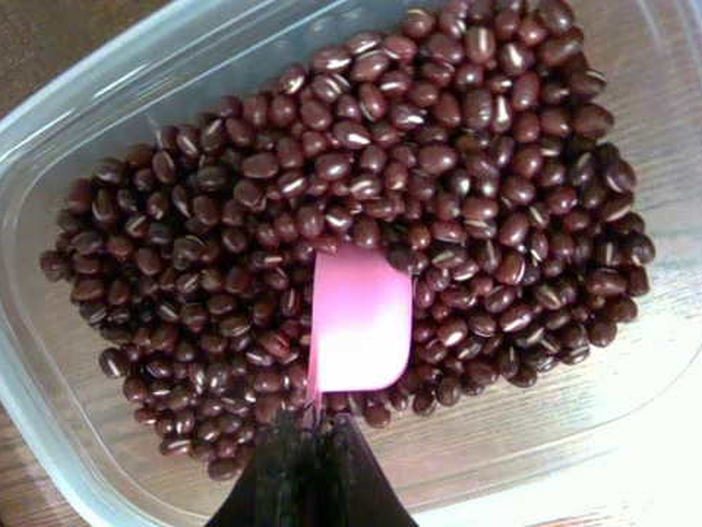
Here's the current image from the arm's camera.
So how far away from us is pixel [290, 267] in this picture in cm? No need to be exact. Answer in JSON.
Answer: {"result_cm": 11}
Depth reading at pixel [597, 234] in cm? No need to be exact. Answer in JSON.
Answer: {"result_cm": 11}
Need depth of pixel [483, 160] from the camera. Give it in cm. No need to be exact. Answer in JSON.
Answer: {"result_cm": 11}
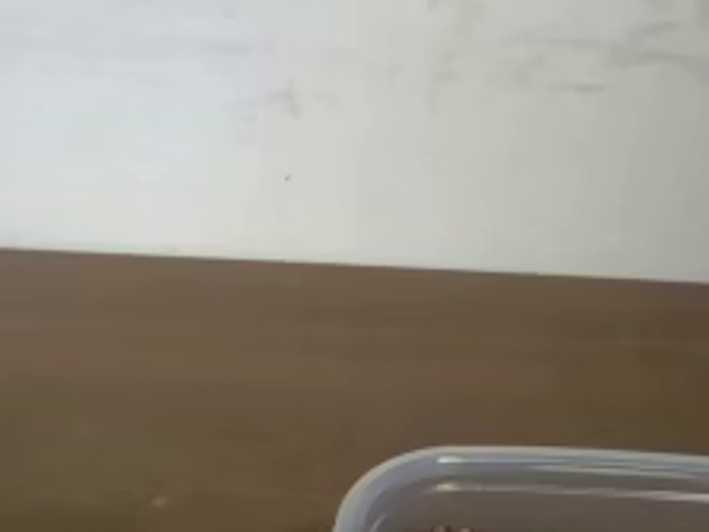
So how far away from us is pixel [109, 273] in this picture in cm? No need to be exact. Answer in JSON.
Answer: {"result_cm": 62}
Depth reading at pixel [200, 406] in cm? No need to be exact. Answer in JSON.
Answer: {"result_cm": 48}
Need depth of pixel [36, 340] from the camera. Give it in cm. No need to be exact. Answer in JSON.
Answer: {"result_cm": 54}
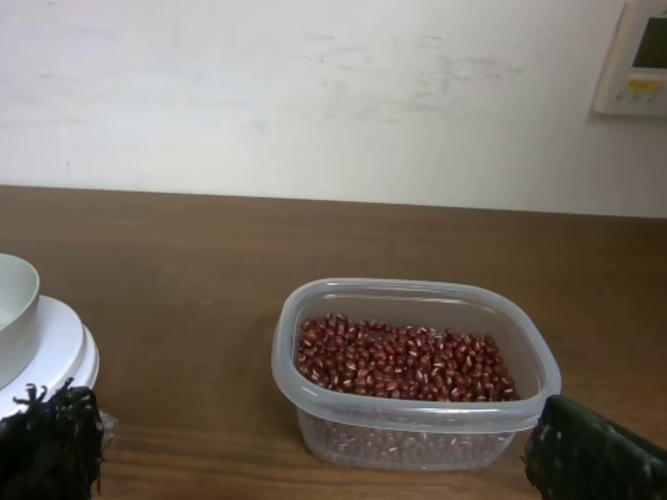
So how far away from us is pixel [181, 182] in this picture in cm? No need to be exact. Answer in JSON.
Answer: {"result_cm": 62}
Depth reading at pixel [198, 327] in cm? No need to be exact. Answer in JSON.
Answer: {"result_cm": 38}
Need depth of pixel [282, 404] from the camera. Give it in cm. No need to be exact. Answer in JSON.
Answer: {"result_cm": 31}
